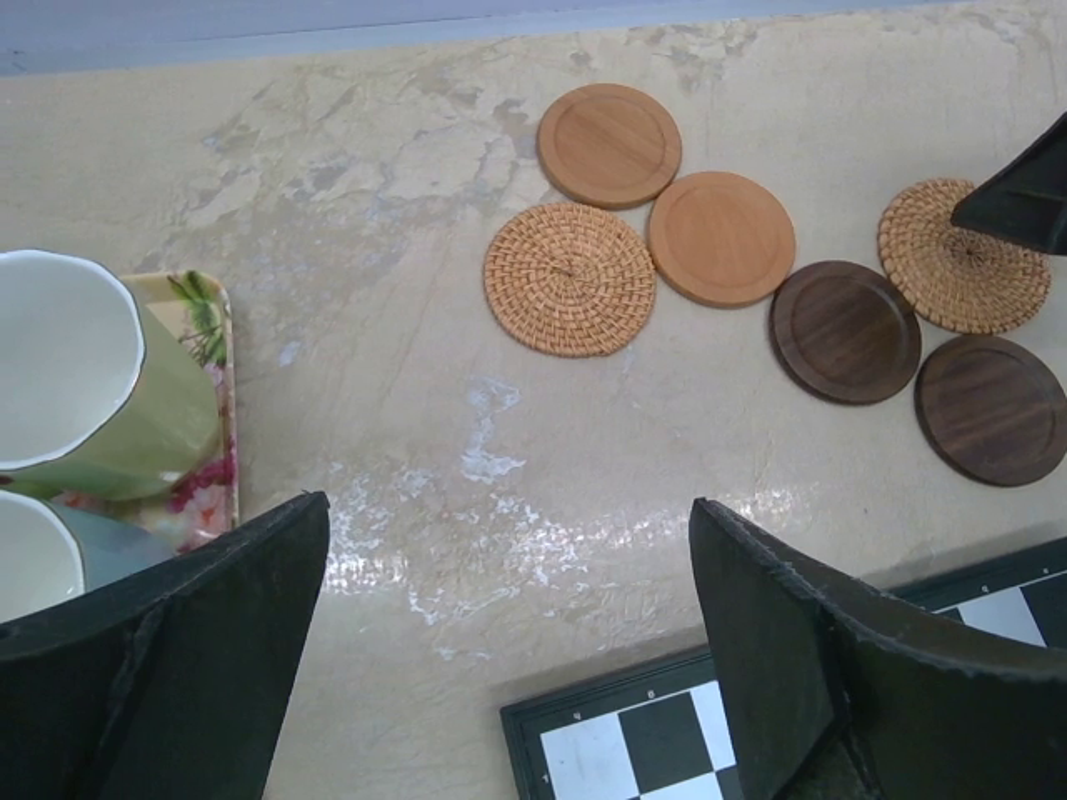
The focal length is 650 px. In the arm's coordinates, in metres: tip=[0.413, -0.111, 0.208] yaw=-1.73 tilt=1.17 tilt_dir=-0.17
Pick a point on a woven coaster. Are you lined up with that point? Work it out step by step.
Woven coaster: pixel (972, 282)
Where the gripper would land, going straight down: (508, 577)
Offset right in the image ~ 0.280 m
Offset up in the image ~ 0.175 m
Image right, in the arm's axes = (cos(yaw), sin(yaw)) = (cos(-1.73), sin(-1.73)) = (-0.159, -0.987)
Image up, in the arm's axes = (-sin(yaw), cos(yaw)) = (0.987, -0.159)
Move = offset right * image right + offset up * image up = 0.280 * (-0.159, -0.987) + 0.175 * (0.987, -0.159) = (0.128, -0.304) m
New position = tip + move = (0.413, -0.111) + (0.128, -0.304) = (0.541, -0.415) m
Length of the move = sqrt(0.128**2 + (-0.304)**2) = 0.330 m
Lined up (within 0.02 m)? 0.330 >= 0.02, so no
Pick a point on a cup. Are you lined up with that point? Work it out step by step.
Cup: pixel (109, 409)
Where the gripper would land, going straight down: (508, 577)
Offset right in the image ~ -0.148 m
Offset up in the image ~ 0.051 m
Image right, in the arm's axes = (cos(yaw), sin(yaw)) = (cos(-1.73), sin(-1.73)) = (-0.159, -0.987)
Image up, in the arm's axes = (-sin(yaw), cos(yaw)) = (0.987, -0.159)
Move = offset right * image right + offset up * image up = -0.148 * (-0.159, -0.987) + 0.051 * (0.987, -0.159) = (0.074, 0.138) m
New position = tip + move = (0.413, -0.111) + (0.074, 0.138) = (0.487, 0.027) m
Length of the move = sqrt(0.074**2 + 0.138**2) = 0.157 m
Lined up (within 0.02 m)? 0.157 >= 0.02, so no
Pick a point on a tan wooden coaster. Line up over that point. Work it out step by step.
Tan wooden coaster: pixel (609, 142)
Where the gripper would land, going straight down: (508, 577)
Offset right in the image ~ 0.057 m
Offset up in the image ~ 0.260 m
Image right, in the arm's axes = (cos(yaw), sin(yaw)) = (cos(-1.73), sin(-1.73)) = (-0.159, -0.987)
Image up, in the arm's axes = (-sin(yaw), cos(yaw)) = (0.987, -0.159)
Move = offset right * image right + offset up * image up = 0.057 * (-0.159, -0.987) + 0.260 * (0.987, -0.159) = (0.248, -0.098) m
New position = tip + move = (0.413, -0.111) + (0.248, -0.098) = (0.661, -0.209) m
Length of the move = sqrt(0.248**2 + (-0.098)**2) = 0.267 m
Already lined up (within 0.02 m)? 0.267 >= 0.02, so no
